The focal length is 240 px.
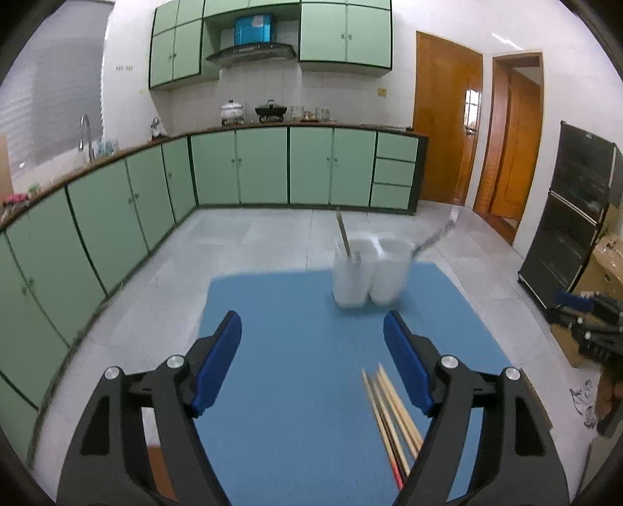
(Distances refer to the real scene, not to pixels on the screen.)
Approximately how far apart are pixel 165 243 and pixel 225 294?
1.52 metres

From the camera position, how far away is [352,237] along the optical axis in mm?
454

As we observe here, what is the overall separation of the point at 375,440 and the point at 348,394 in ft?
0.28

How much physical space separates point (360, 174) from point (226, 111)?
4.550ft

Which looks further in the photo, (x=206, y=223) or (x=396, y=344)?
(x=206, y=223)

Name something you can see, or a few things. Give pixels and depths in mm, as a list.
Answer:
- blue mat [296,374]: 338 mm
- white two-cup utensil holder [369,273]: 420 mm

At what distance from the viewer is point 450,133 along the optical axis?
2.13 metres

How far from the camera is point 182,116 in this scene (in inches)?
82.86

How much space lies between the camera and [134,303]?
1073 mm

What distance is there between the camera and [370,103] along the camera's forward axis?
6.717 feet

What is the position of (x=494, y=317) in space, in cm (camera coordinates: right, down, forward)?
(104.3, 35.5, 105.1)

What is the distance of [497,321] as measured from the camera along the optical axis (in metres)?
1.02

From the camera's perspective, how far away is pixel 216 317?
43.1 cm

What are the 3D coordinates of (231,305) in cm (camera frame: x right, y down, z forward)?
(-16.4, 10.1, 45.9)

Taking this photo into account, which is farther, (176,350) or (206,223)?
(206,223)

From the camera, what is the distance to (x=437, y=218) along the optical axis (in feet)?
7.08

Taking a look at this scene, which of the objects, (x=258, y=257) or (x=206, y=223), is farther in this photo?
(x=206, y=223)

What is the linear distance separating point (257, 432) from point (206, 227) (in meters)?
1.86
